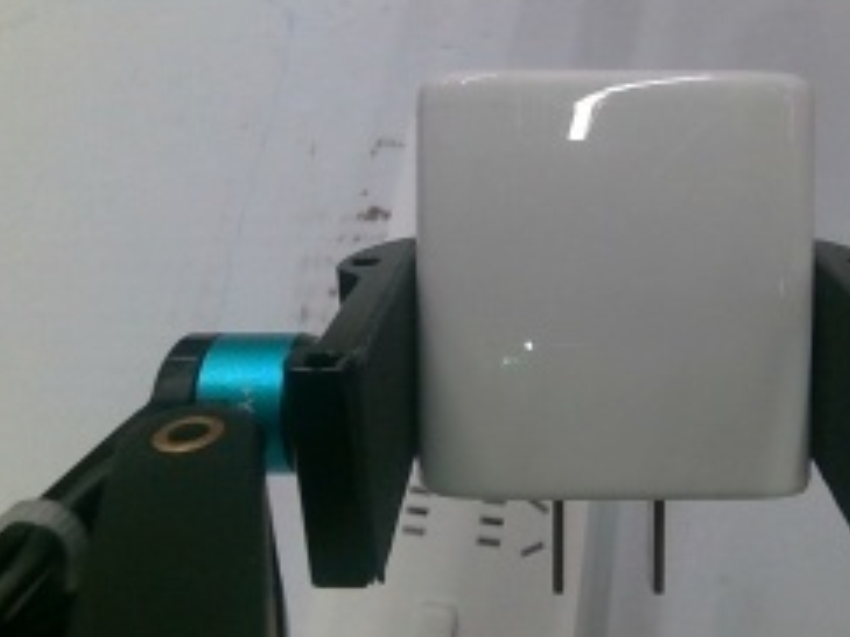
the glossy white square plug-in charger how wide
A) 0.9 inches B) 4.2 inches C) 1.9 inches
C
What's the distance to the glossy white square plug-in charger from the camera position?
A) 2.2 inches B) 0.7 inches C) 1.3 inches D) 3.7 inches
D
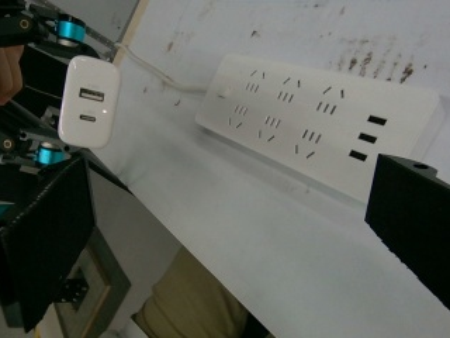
the power strip how wide
A) 3.3 inches B) 5.8 inches
A
What's the distance to the power strip from the camera position?
A) 9.7 inches B) 16.3 inches C) 45.6 inches D) 27.2 inches
A
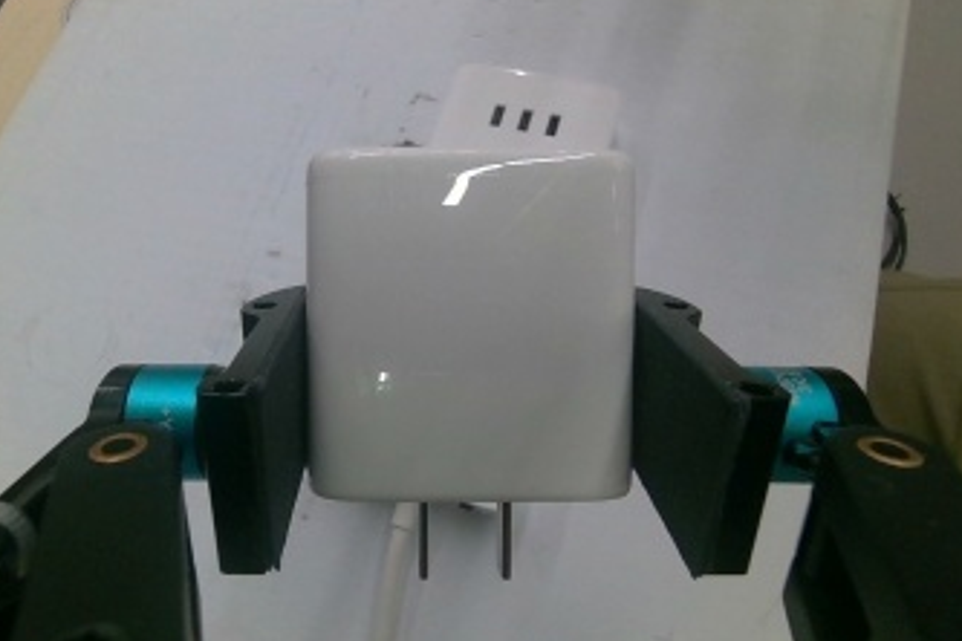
What's the distance to the glossy white square plug-in charger from the camera position?
A) 2.0 inches B) 3.7 inches C) 0.6 inches D) 1.1 inches
B
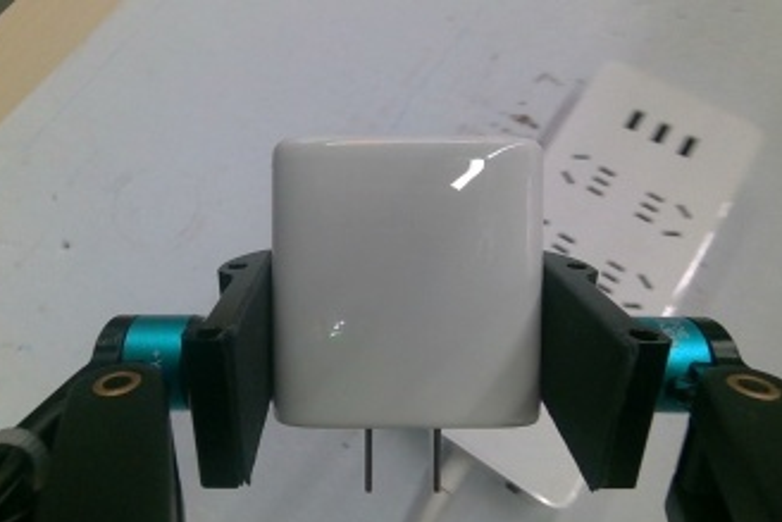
What's the distance to the power strip from the camera position?
A) 9.9 inches B) 7.0 inches C) 5.0 inches D) 14.0 inches
A
